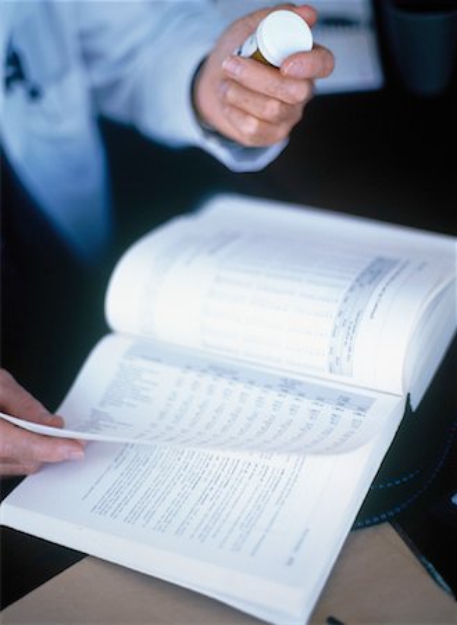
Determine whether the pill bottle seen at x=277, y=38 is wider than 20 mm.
yes
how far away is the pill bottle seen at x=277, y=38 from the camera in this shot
916 mm
